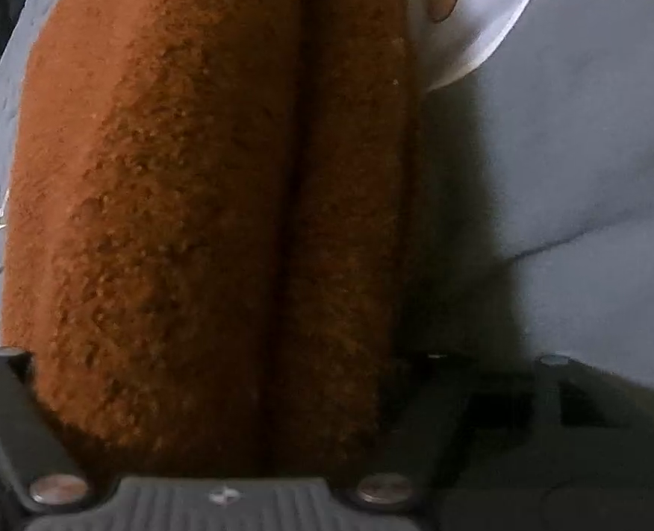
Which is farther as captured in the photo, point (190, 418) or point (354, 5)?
point (354, 5)

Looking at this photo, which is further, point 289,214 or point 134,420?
point 289,214

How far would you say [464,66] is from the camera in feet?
0.428

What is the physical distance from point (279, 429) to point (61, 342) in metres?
0.037

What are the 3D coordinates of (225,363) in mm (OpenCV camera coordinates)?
(-15, 15, 81)

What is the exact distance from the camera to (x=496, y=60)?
12.4 cm

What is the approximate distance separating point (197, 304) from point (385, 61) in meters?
0.062

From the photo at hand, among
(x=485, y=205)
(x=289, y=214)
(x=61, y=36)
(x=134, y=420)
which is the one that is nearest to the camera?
(x=134, y=420)

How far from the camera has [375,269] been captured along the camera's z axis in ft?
0.326

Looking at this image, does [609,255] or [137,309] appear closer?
[137,309]

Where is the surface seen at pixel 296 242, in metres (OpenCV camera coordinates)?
(-0.005, -0.004, 0.097)

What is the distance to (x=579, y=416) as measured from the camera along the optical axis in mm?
81

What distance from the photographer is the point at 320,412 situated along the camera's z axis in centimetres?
8.8

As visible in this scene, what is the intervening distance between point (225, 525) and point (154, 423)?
0.98 inches

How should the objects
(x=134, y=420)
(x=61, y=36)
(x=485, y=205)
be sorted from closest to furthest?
(x=134, y=420)
(x=485, y=205)
(x=61, y=36)

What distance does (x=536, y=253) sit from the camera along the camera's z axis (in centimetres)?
11.3

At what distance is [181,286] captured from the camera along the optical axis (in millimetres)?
80

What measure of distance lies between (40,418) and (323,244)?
5.4 cm

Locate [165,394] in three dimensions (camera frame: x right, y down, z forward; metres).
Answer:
(-0.022, 0.019, 0.076)

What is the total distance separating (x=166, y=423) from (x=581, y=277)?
0.082 meters

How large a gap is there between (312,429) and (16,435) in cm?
4.5

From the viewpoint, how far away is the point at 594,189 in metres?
0.104

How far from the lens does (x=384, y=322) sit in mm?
98
